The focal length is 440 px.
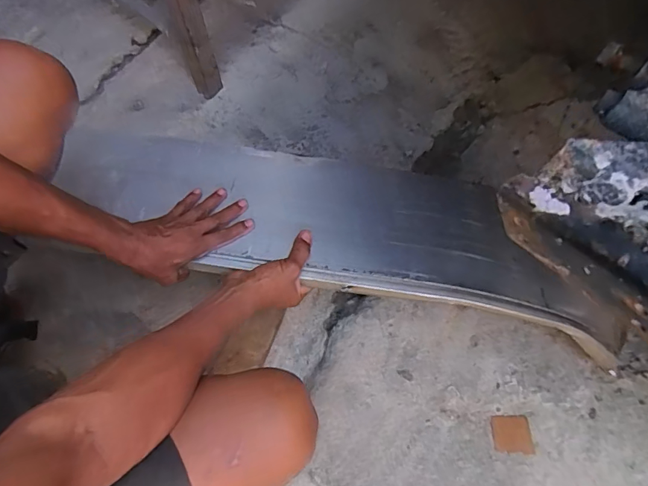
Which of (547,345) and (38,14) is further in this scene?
(38,14)

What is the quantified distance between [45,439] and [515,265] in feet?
1.898

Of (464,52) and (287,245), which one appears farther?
(464,52)

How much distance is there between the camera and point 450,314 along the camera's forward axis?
717mm

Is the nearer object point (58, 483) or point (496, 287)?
point (58, 483)

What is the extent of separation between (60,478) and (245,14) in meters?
0.920

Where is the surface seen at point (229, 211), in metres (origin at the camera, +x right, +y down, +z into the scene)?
(-0.133, -0.044, 0.605)

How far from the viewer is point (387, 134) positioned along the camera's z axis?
0.856 metres

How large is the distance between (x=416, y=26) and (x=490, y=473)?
836 mm

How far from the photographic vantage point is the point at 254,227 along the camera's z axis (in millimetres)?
601

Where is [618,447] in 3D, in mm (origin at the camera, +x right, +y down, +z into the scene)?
(421, 294, 670)

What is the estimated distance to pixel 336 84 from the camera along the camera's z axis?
34.83 inches

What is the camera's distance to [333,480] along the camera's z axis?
2.051 feet

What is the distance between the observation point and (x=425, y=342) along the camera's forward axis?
0.695m

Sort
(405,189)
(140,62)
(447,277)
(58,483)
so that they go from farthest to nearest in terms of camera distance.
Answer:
(140,62) > (405,189) > (447,277) > (58,483)

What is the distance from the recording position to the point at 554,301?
0.618 m

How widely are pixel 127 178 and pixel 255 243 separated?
231mm

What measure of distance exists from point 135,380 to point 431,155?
0.670 meters

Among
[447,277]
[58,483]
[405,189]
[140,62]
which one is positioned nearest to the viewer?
[58,483]

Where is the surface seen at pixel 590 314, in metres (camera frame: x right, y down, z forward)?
(0.364, 0.098, 0.638)

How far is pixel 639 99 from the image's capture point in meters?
0.336

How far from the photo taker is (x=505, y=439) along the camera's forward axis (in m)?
0.661

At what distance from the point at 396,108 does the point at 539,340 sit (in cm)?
48.9
